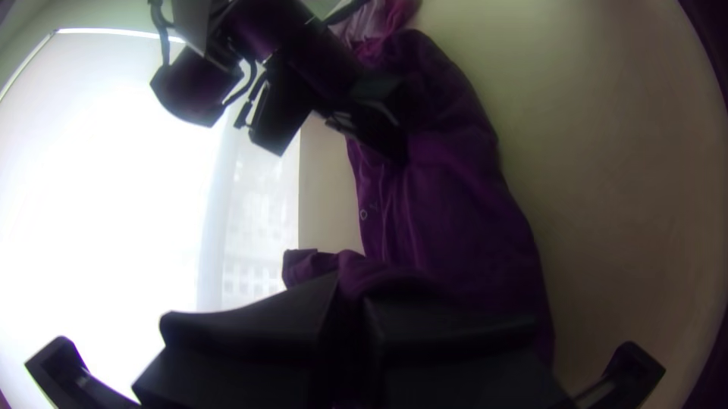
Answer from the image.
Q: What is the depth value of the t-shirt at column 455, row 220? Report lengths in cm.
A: 16.8 centimetres.
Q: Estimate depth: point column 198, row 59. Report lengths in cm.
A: 13.8 centimetres.
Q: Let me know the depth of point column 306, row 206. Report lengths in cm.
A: 48.8 centimetres.
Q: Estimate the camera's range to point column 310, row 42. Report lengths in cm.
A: 15.4 centimetres.
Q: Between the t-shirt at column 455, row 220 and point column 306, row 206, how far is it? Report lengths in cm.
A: 35.3 centimetres.
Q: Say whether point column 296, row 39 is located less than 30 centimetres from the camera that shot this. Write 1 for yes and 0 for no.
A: 1
